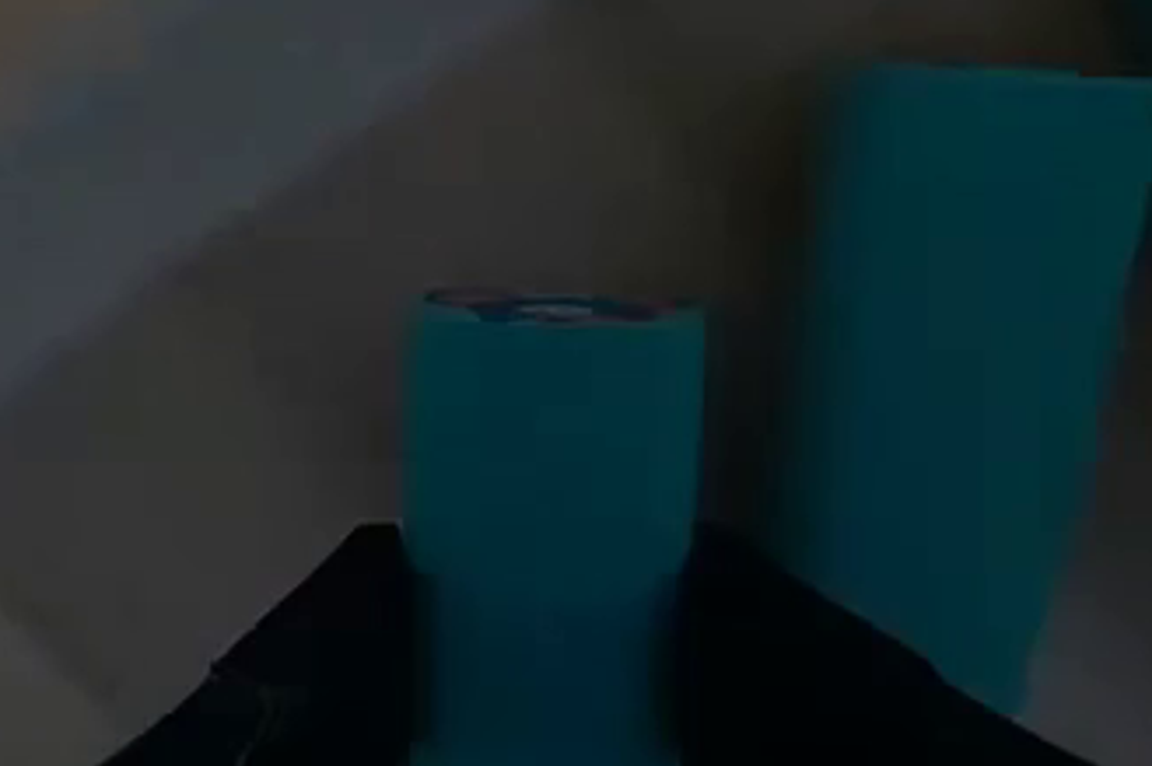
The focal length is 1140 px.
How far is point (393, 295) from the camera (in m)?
0.116
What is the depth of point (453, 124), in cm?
11.0
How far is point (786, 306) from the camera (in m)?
0.111
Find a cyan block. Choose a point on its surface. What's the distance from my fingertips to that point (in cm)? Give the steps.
Where the fingertips would meet: pixel (542, 564), depth ≈ 10.9 cm
Cyan block: pixel (989, 173), depth ≈ 8.8 cm
Forward = object depth - fingertip depth = 8.8 - 10.9 = -2.1 cm
Right of the fingertips ≈ 3.3 cm
Down from the fingertips ≈ -3.4 cm
Straight-line distance = sqrt(forward^2 + right^2 + down^2) = sqrt((-2.1)^2 + 3.3^2 + (-3.4)^2) = 5.2 cm
